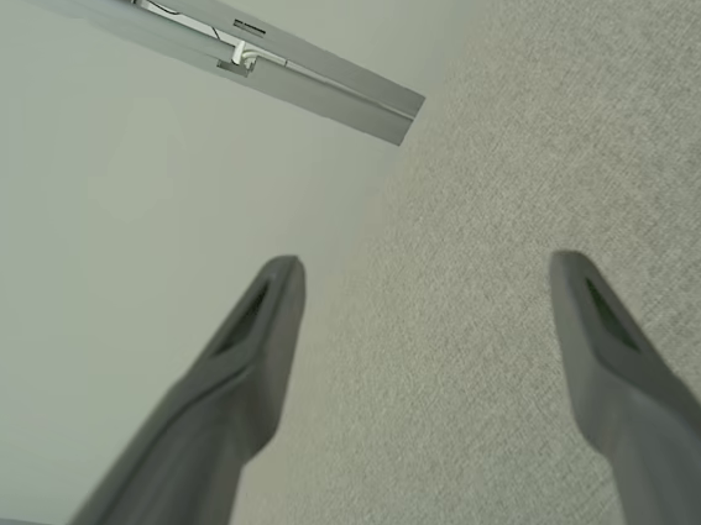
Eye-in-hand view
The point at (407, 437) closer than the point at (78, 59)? Yep.
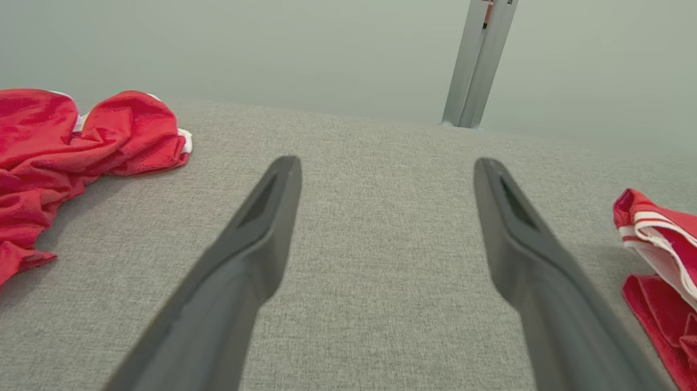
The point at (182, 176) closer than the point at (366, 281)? Nope.
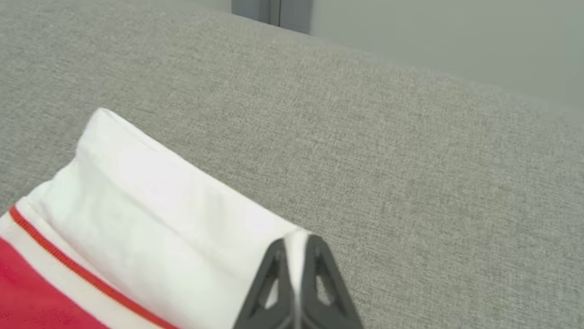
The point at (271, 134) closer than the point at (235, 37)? Yep.
